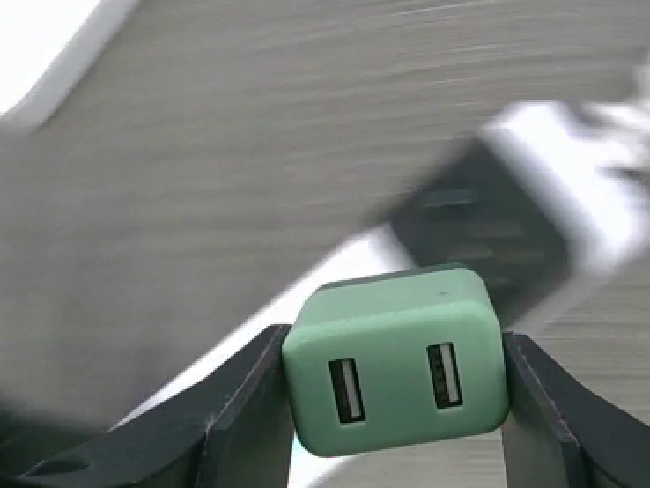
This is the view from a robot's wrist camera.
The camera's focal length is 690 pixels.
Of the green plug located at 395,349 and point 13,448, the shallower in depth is the green plug located at 395,349.
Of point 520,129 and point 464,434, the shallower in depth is point 464,434.
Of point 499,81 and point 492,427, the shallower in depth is point 492,427.
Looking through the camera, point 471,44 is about 34.8 centimeters away.
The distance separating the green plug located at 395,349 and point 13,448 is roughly 20.3 centimeters.
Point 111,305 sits 39.5 centimeters from the camera.
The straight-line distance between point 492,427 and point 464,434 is 0.5 centimeters.
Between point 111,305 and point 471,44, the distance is 23.9 centimeters.
